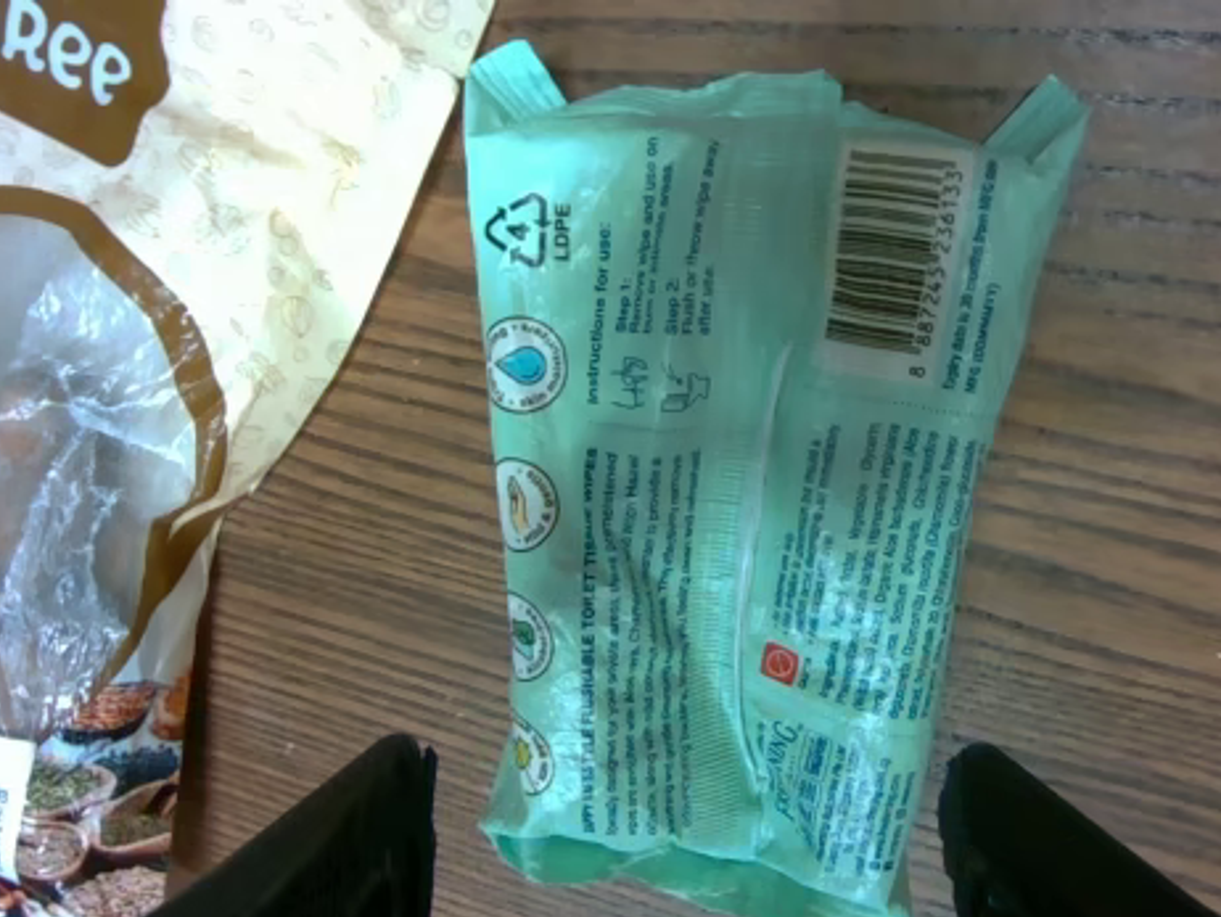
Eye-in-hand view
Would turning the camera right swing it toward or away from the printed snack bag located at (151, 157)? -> away from
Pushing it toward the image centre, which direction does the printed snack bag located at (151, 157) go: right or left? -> right
